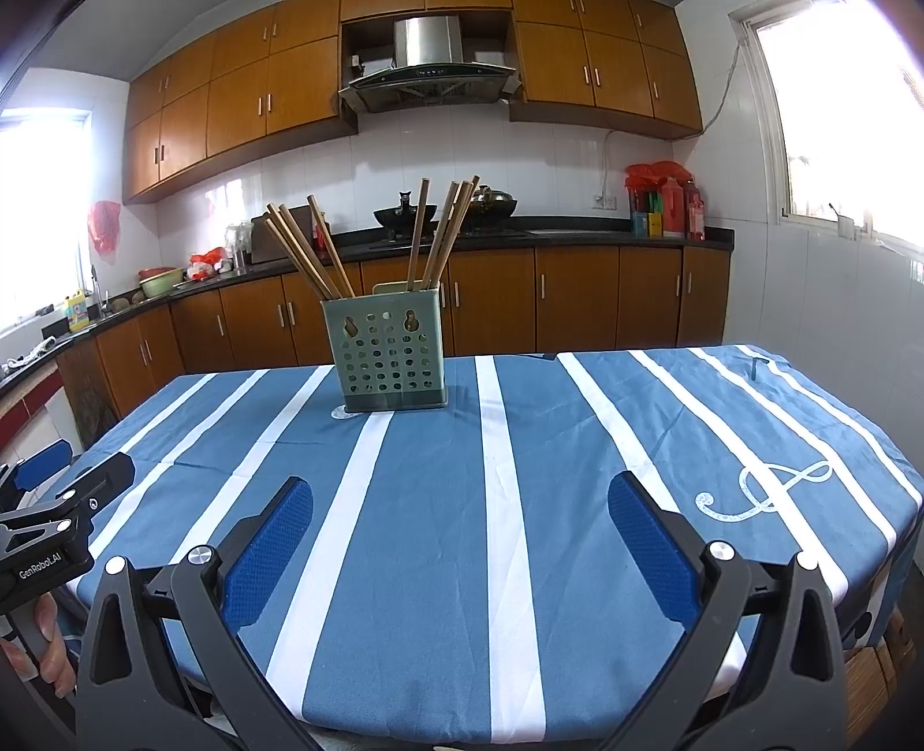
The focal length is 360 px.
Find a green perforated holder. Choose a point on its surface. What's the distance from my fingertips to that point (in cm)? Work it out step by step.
Where the fingertips would meet: pixel (464, 473), depth: about 12.9 cm
Green perforated holder: pixel (386, 335), depth: about 39.6 cm
Ahead = object depth - fingertip depth = 39.6 - 12.9 = 26.7 cm
Right of the fingertips: about -8.6 cm
Down from the fingertips: about -8.2 cm
Straight-line distance = sqrt(ahead^2 + right^2 + down^2) = sqrt(26.7^2 + (-8.6)^2 + (-8.2)^2) = 29.2 cm
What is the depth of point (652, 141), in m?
1.743
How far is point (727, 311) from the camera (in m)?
1.619
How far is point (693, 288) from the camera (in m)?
1.569
